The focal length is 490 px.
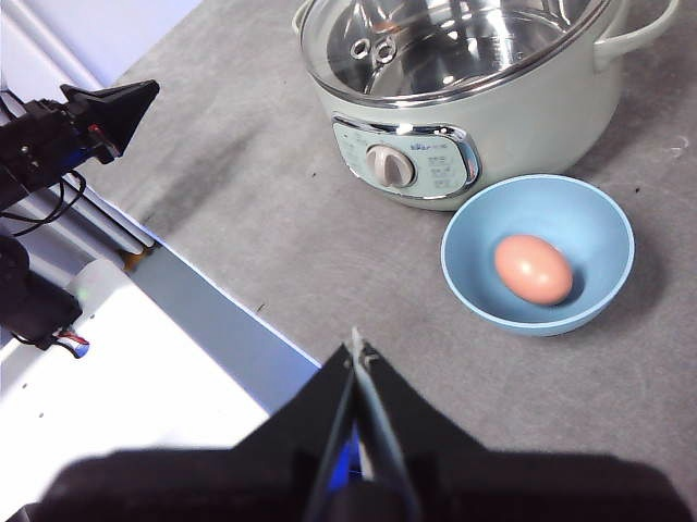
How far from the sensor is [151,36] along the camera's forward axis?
1.413 meters

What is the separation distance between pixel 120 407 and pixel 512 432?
1.106 ft

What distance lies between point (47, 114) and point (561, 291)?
42.8 centimetres

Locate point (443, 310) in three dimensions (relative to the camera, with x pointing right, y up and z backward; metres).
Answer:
(0.068, -0.040, -0.385)

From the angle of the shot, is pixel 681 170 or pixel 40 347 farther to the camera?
pixel 40 347

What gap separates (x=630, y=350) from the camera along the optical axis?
0.324 metres

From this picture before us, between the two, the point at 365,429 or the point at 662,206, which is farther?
the point at 662,206

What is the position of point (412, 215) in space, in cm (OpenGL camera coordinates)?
(5.0, 4.0, -44.5)

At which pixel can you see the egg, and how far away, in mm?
(535, 270), 333 mm

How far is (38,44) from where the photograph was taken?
124.3 centimetres

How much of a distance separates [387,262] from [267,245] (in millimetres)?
131

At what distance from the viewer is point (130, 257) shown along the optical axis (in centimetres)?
176.8

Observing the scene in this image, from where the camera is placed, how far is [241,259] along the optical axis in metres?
0.491

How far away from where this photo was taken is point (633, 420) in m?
0.302

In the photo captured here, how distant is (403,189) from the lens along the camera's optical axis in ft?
1.260

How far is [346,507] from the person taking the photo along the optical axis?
69mm

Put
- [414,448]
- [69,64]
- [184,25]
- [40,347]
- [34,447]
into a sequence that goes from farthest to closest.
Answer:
1. [69,64]
2. [184,25]
3. [40,347]
4. [34,447]
5. [414,448]

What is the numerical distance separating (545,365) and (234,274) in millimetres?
294
